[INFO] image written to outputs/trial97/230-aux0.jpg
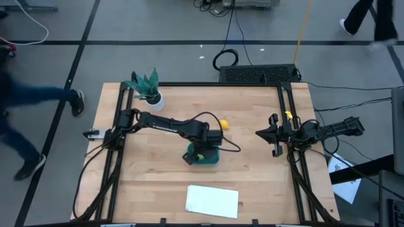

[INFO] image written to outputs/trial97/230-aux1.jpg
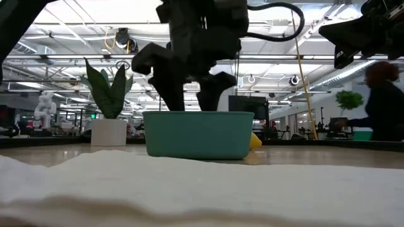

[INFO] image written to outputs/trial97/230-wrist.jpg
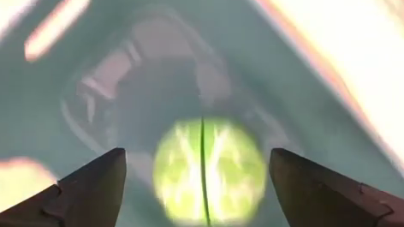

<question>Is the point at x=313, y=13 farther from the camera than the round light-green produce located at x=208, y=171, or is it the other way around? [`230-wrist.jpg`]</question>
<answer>the point at x=313, y=13</answer>
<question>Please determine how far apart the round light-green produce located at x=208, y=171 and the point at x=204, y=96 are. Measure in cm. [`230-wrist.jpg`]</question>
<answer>4.7 cm</answer>
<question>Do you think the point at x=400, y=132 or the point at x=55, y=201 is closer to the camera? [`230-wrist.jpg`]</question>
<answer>the point at x=55, y=201</answer>
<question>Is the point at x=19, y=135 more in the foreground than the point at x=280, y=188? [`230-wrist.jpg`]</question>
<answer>no</answer>
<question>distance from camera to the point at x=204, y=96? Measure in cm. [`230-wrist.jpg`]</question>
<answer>14.7 cm</answer>
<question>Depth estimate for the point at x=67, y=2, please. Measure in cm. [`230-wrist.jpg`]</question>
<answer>13.2 cm</answer>
